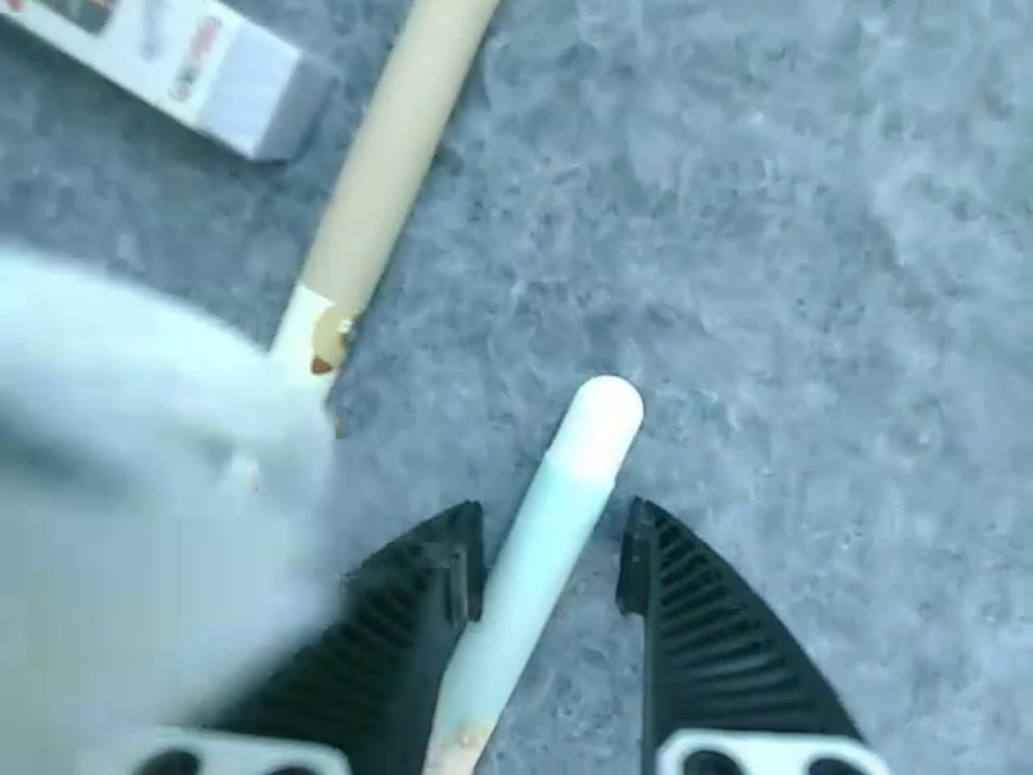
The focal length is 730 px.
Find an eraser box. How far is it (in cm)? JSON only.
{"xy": [179, 55], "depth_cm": 9.6}
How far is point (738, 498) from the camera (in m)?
0.123
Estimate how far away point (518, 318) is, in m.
0.116
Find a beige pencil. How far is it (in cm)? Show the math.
Position in the image: (389, 162)
Opposite edges: (342, 169), (413, 200)
Size in pixels = √((413 - 342)² + (200 - 169)²) = 77 px
Actual size ≈ 1.1 cm
Depth = focal length · actual size / size in pixels = 730 · 1.1 / 77 = 10.4 cm
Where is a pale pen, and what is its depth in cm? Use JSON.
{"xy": [565, 486], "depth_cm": 11.5}
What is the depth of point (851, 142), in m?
0.107
